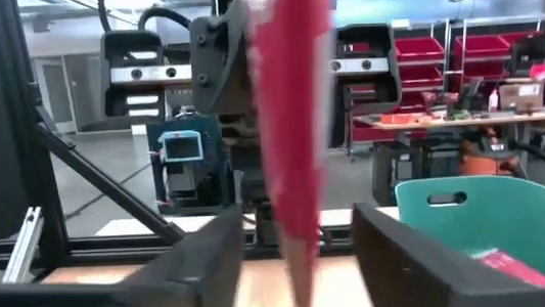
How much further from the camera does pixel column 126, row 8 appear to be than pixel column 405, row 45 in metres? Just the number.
0.81
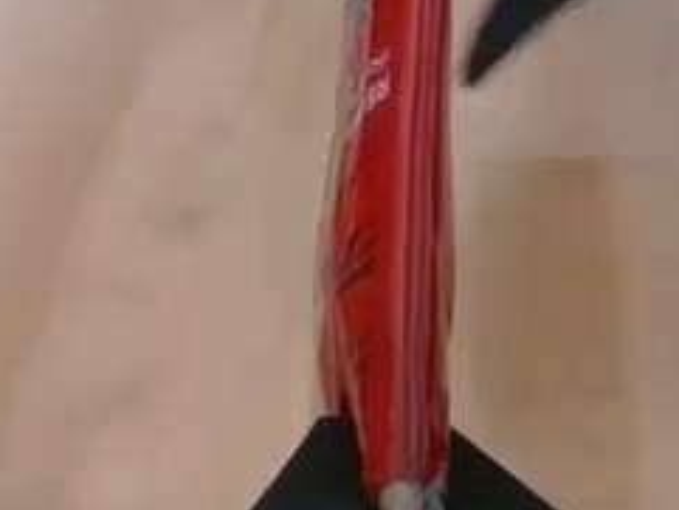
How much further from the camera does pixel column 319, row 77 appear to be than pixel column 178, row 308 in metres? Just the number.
0.08
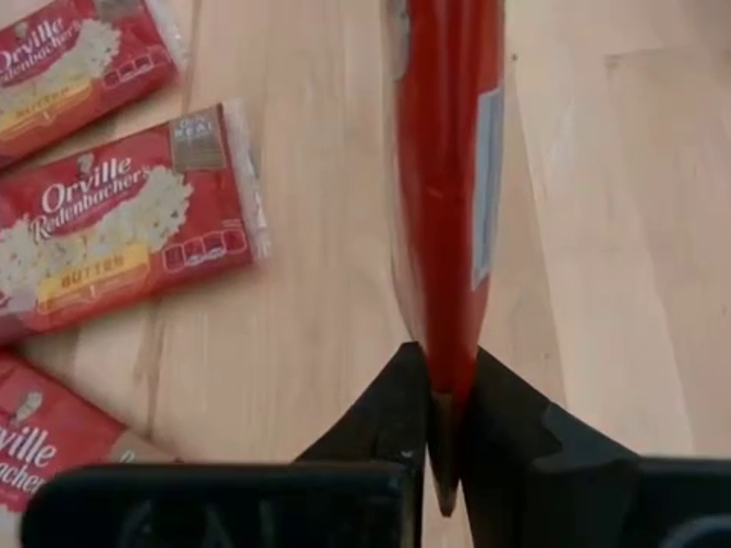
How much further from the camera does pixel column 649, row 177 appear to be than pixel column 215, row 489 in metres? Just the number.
0.19
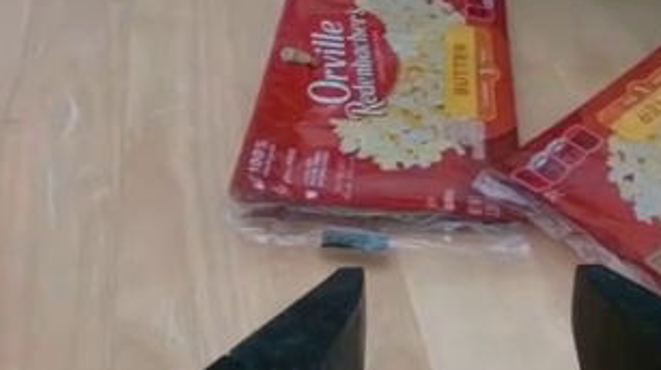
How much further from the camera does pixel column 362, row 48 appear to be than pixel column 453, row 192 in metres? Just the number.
0.06
